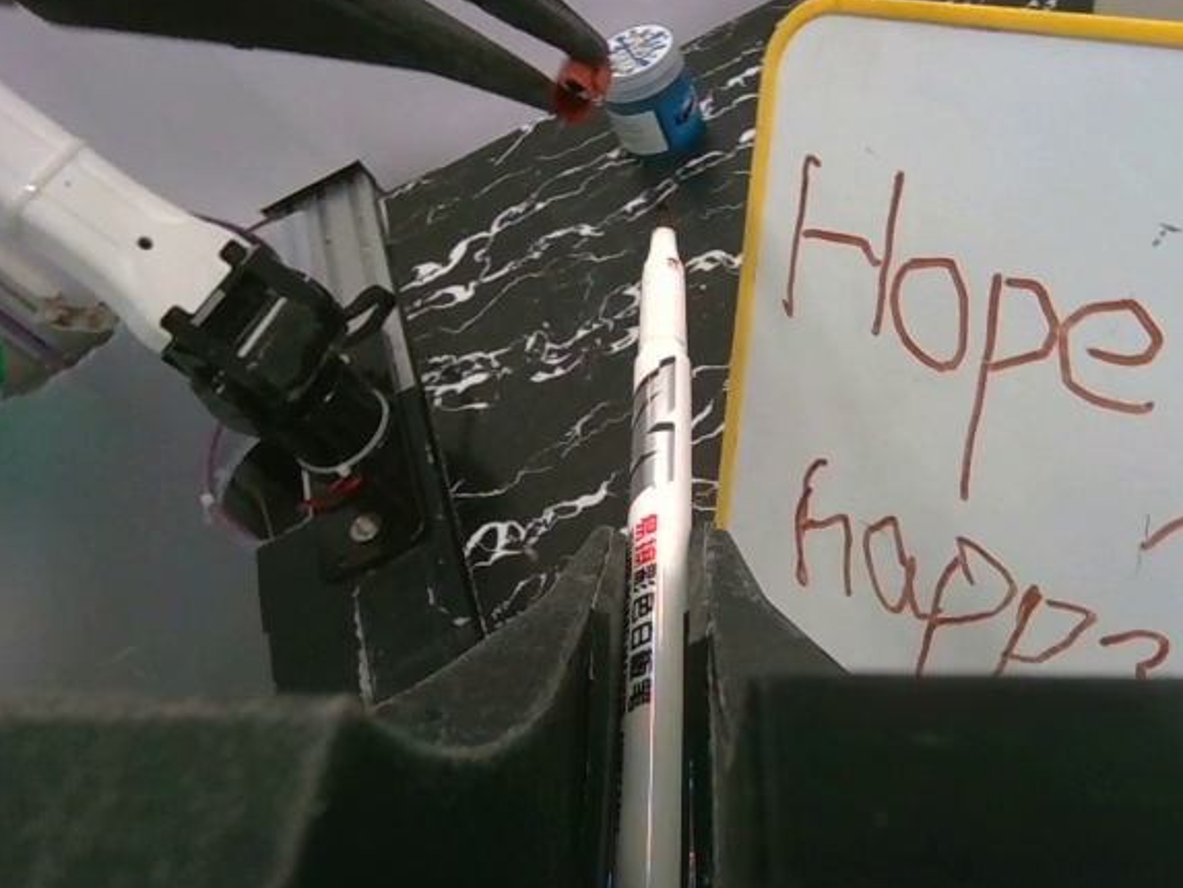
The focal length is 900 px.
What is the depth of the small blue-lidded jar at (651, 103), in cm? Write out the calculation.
Actual span ≈ 9.0 cm
Edges: (626, 29), (668, 154)
Apparent span = √((668 - 626)² + (154 - 29)²) = 132 px
Distance from the camera = focal length · actual span / apparent span = 900 · 9.0 / 132 = 61.4 cm
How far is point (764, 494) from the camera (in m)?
0.352
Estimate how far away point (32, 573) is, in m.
0.608
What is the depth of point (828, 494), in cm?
33.2
